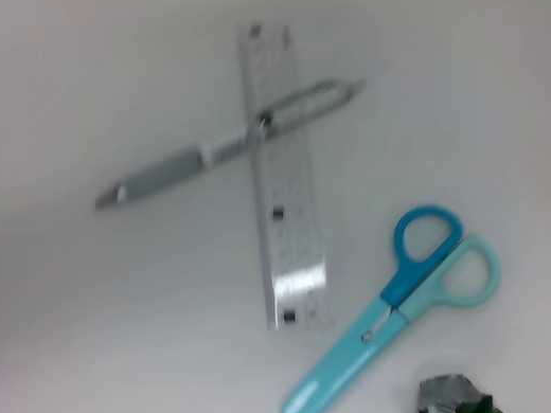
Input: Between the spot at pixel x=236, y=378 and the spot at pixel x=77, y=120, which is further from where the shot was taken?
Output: The spot at pixel x=77, y=120.
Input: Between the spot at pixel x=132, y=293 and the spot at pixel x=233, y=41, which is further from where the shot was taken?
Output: The spot at pixel x=233, y=41.
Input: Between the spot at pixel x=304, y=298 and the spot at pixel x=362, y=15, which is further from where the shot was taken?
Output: The spot at pixel x=362, y=15.
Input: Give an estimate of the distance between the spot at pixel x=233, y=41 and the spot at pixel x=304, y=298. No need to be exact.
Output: ~6 in.
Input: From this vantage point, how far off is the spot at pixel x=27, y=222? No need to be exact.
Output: ~12 in.
